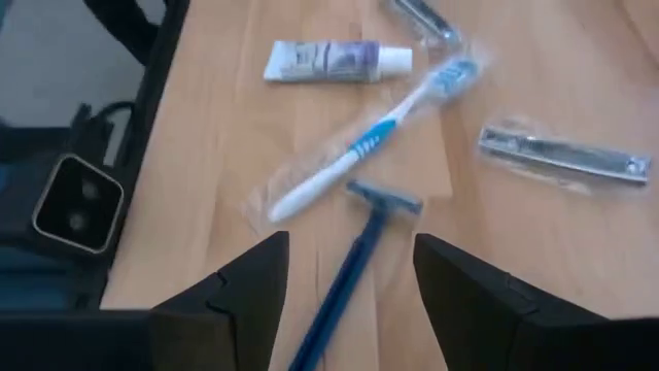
- Required end-effector translation to the wrapped blue-and-white toothbrush at (367, 144), in centimetres? Leave out the unit. Use signs: + is right and up and forward.
= [1.2, 1.0, 9.5]
- Check whether the end effector's approach axis comes within 4.2 cm of the white tube at (335, 60).
= No
- wrist cam: the wrapped nail clipper at (566, 155) above or below the jaws' center line, how far
(in centimetres) Leave out the unit. Count up as positive.
= 0.7
- How much farther forward along the approach axis is the blue-handled razor at (350, 262) than the fingertips, in centimetres? Leave out the unit.
= 4.9
- If the gripper moves 25 cm in the direction it points, is it still short of the white tube at (335, 60), or not?
= No
- How far to the side of the end effector does the wrapped nail clipper at (566, 155) lie, in centimetres? Leave out the unit. Use signs: + is right.
= 12.4
- What vertical jog, in the gripper's frame, puts the fingertips in line with the blue-handled razor at (350, 262), in centimetres? Leave out the unit. Count up as positive.
= -3.9
